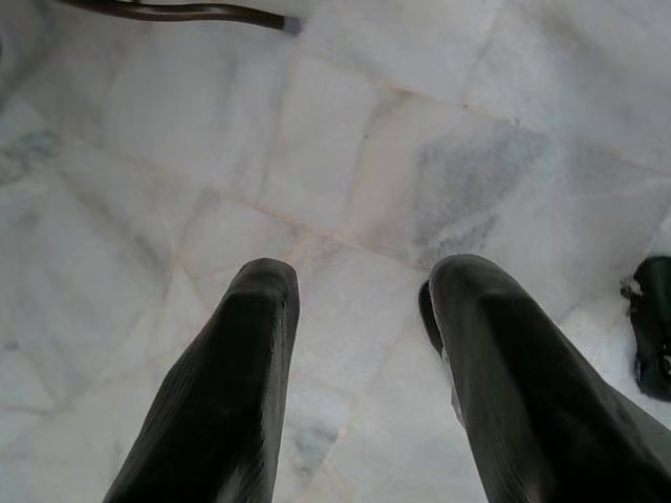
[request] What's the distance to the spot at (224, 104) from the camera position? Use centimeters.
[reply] 73.3
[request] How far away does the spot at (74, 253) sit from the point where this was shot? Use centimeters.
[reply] 83.4
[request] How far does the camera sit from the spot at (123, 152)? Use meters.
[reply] 0.821
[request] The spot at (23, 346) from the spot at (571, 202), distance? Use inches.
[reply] 41.1
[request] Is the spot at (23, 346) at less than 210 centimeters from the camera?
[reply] Yep.
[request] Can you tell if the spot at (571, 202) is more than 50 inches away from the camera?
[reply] Nope.
